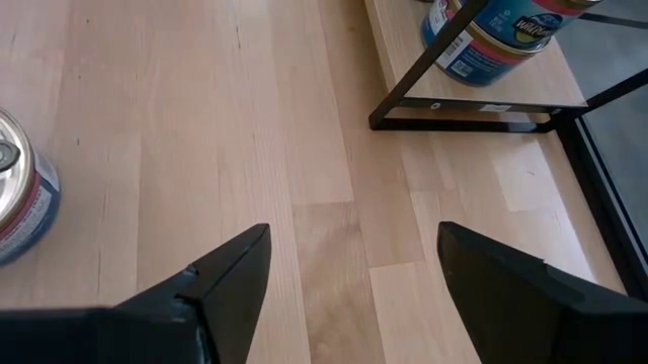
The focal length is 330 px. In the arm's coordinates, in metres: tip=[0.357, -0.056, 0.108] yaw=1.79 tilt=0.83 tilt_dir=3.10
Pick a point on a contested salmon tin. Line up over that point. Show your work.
Contested salmon tin: at (30, 196)
Spot straight below the gripper: (290, 283)
Gap right in the image ≈ -0.131 m
Gap up in the image ≈ 0.027 m
Image right, in the arm's axes = (cos(yaw), sin(yaw)) = (cos(1.79), sin(1.79)) = (-0.217, 0.976)
Image up, in the arm's axes = (-sin(yaw), cos(yaw)) = (-0.976, -0.217)
Move = gap right × image right + gap up × image up = -0.131 × (-0.217, 0.976) + 0.027 × (-0.976, -0.217) = (0.002, -0.134) m
Goal = tip + move = (0.357, -0.056) + (0.002, -0.134) = (0.359, -0.190) m
Distance to move = √(0.002² + (-0.134)²) = 0.134 m
Already lined up (within 0.02 m)? 0.134 ≥ 0.02, so no
